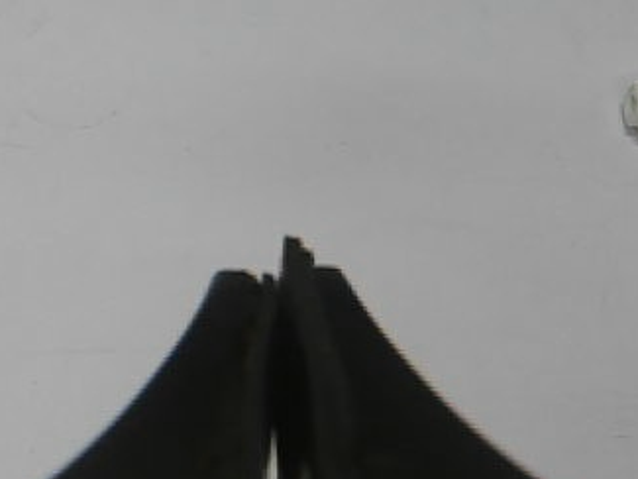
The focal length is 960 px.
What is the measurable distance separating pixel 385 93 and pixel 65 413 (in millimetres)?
183

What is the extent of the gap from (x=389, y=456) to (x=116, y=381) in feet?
0.873

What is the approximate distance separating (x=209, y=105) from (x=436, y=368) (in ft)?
0.456

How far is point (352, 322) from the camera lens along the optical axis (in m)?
0.108

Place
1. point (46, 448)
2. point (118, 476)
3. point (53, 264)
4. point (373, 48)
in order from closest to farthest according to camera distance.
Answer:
point (118, 476)
point (46, 448)
point (53, 264)
point (373, 48)

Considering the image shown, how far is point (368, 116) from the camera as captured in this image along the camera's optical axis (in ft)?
1.312

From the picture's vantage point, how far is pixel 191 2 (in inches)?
16.53

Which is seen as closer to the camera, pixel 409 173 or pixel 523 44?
pixel 409 173

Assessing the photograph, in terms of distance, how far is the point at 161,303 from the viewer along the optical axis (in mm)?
349

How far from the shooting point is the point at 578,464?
338 mm

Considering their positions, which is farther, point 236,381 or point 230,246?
point 230,246

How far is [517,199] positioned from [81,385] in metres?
0.181

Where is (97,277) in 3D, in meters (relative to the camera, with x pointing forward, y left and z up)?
(0.350, 0.080, -0.014)

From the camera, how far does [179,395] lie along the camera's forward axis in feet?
0.297

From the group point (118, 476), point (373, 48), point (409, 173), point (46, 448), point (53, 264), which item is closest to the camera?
point (118, 476)

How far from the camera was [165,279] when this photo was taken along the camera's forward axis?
35.3 centimetres

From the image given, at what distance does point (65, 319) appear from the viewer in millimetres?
342

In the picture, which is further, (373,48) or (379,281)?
(373,48)

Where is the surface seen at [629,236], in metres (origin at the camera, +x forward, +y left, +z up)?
(0.385, -0.120, 0.002)

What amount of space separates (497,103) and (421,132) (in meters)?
0.039

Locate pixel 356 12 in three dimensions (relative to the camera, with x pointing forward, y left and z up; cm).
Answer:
(42.8, -1.7, 10.2)

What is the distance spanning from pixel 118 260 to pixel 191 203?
36 millimetres

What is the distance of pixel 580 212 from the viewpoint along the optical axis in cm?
38.8
